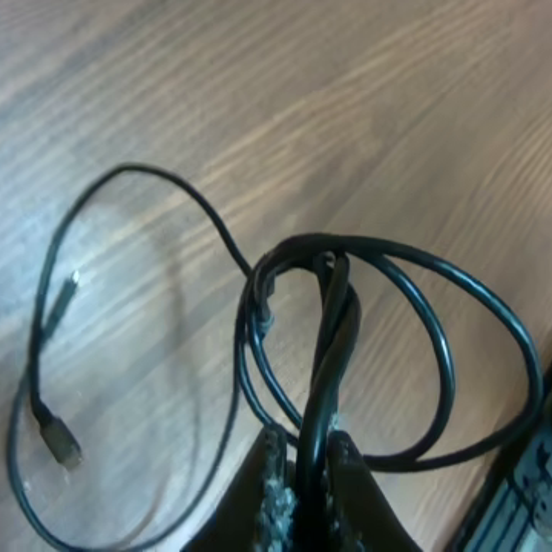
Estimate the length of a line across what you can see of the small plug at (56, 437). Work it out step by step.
Actual size ≈ 3.0 cm
Edges: (47, 423), (75, 465)
Size in pixels = √((75 - 47)² + (465 - 423)²) = 50 px
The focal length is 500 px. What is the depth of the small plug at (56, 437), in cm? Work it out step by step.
Distance from the camera = focal length · actual size / size in pixels = 500 · 3.0 / 50 = 30.0 cm
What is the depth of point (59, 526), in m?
0.278
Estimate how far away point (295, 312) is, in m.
0.374
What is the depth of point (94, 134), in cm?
31.2
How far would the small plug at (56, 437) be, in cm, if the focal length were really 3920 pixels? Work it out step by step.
Distance from the camera = focal length · actual size / size in pixels = 3920 · 3.0 / 50 = 235.2 cm
